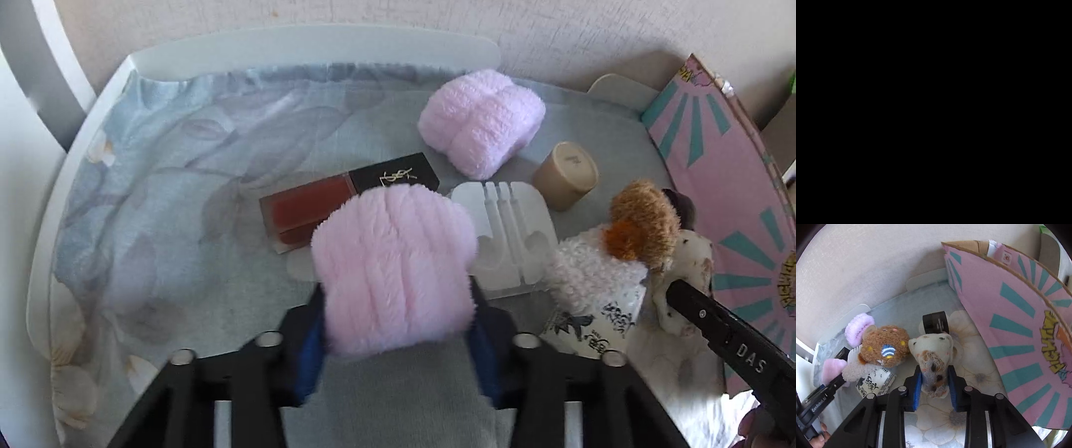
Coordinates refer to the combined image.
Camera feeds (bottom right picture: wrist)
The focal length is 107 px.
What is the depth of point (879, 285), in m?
0.165
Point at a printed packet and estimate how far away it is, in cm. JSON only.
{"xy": [875, 384], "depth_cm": 10.6}
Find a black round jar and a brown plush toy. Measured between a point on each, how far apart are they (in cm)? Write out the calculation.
Black round jar: at (935, 324), depth ~ 11.4 cm
Brown plush toy: at (885, 344), depth ~ 10.7 cm
Gap across the image ~ 5.9 cm
Depth gap = 11.4 - 10.7 = 0.7 cm
Distance = sqrt(gap across the image**2 + depth gap**2) = sqrt(5.9**2 + 0.7**2) = 5.9 cm
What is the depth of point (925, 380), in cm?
10.0
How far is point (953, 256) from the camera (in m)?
0.113
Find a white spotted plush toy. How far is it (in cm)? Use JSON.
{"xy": [934, 355], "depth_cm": 9.9}
